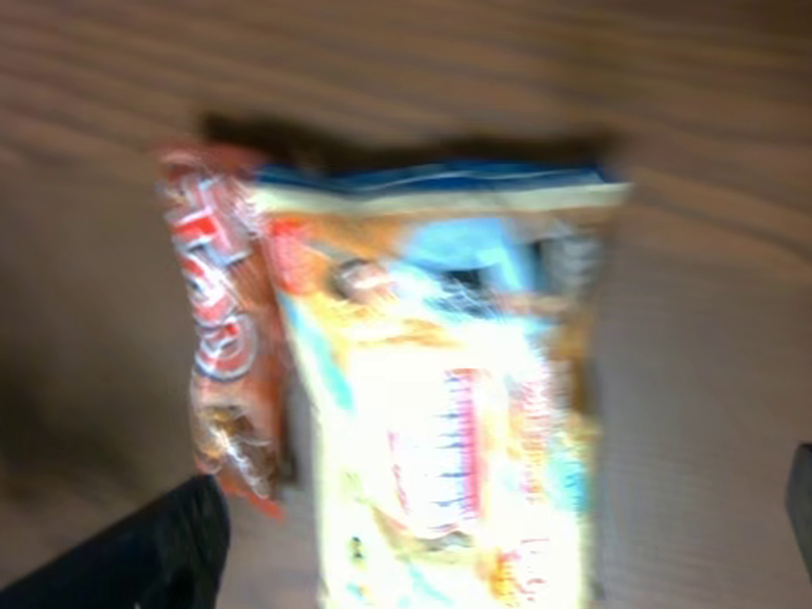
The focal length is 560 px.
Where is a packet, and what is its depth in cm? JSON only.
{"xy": [239, 415], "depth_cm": 25.4}
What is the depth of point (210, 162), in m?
0.223
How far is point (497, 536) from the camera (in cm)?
23.8
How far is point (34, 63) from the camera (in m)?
0.244
